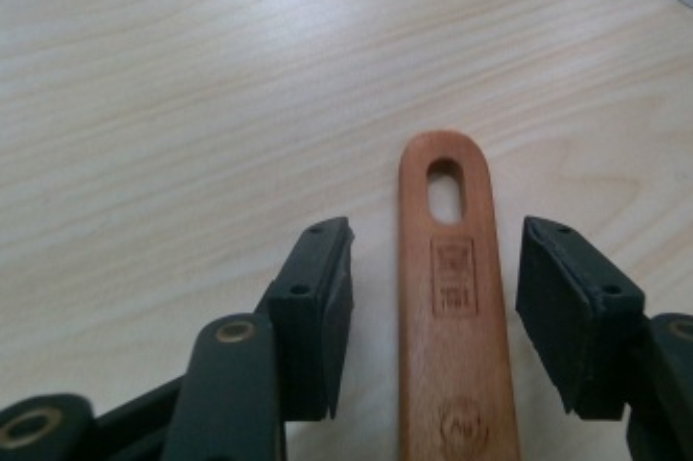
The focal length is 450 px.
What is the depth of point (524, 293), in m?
0.101
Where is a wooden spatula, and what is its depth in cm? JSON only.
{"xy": [453, 328], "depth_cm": 10.3}
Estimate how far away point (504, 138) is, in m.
0.136
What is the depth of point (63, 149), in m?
0.126
